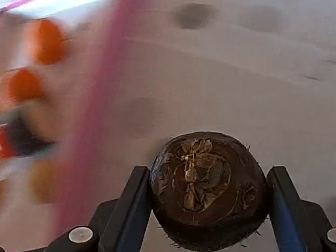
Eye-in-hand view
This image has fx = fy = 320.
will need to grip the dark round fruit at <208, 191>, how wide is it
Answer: 0.039 m.
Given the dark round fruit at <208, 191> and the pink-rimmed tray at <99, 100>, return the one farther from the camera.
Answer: The pink-rimmed tray.
